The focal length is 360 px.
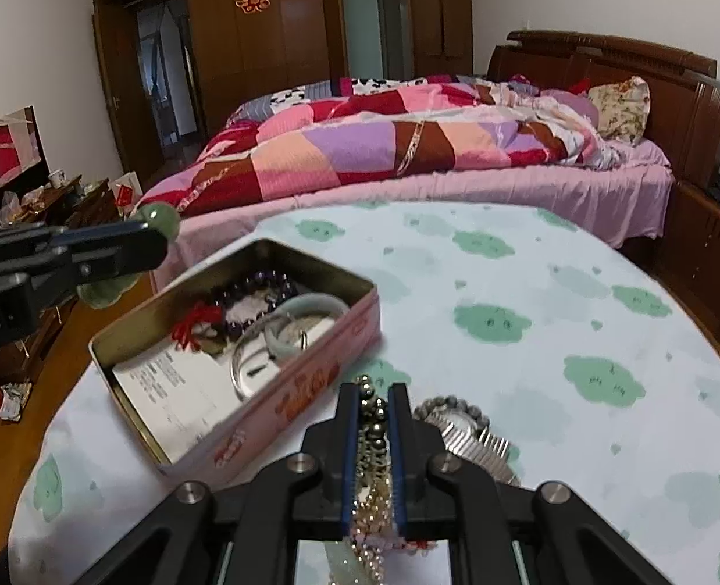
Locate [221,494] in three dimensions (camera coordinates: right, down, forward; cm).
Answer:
(-3.3, 4.7, 6.9)

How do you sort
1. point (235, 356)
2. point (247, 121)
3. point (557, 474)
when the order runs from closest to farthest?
point (557, 474) < point (235, 356) < point (247, 121)

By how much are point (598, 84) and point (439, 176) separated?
133.6cm

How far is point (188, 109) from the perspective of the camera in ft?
12.850

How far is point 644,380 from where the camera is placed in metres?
0.205

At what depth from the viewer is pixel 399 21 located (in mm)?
2656

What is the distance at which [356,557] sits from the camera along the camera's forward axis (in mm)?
143

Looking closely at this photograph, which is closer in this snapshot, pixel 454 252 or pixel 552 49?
pixel 454 252

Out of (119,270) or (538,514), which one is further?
(119,270)

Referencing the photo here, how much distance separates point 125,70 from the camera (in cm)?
241.6

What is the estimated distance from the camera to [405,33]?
2599 millimetres

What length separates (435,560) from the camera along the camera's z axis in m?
0.144

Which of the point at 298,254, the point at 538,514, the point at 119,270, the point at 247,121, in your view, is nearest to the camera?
the point at 538,514

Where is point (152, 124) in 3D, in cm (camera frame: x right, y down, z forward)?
(-231.8, -188.3, 316.2)

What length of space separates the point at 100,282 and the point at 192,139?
4.806 m

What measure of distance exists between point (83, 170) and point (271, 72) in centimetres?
181.2

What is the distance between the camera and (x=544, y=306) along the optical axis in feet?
0.937

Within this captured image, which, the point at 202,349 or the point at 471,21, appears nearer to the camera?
the point at 202,349

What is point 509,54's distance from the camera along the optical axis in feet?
6.836

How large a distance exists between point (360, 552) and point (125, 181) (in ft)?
10.534

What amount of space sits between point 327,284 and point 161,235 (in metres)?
0.186

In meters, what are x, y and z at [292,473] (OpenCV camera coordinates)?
(-0.016, 0.041, 0.073)

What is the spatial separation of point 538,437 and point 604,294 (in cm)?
17.6
